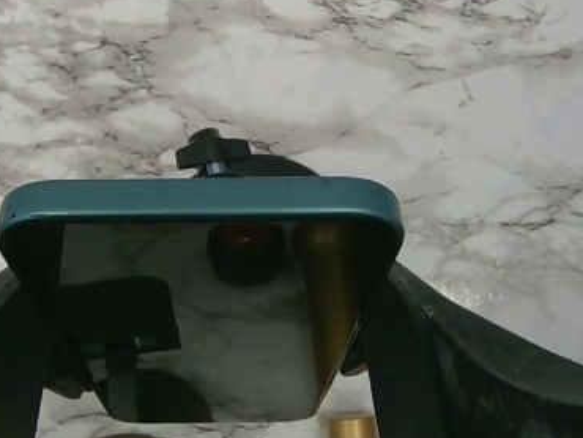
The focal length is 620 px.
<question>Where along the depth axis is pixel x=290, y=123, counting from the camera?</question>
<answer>It's about 14.4in away.</answer>
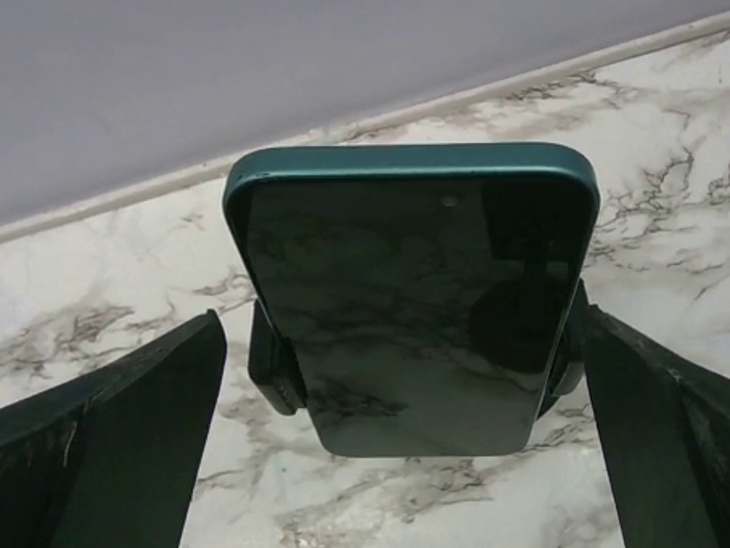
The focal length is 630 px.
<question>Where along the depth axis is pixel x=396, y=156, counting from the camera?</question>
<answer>It's about 4.3in away.</answer>
